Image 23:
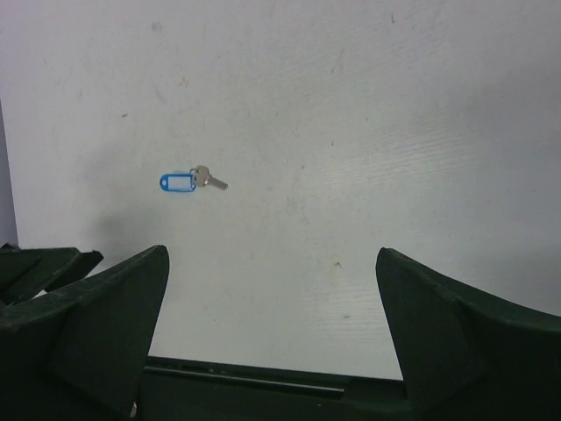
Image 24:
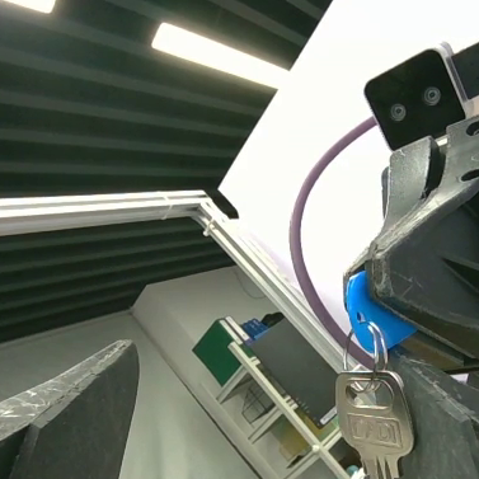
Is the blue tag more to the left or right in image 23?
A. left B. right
A. left
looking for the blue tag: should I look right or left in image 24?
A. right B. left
A. right
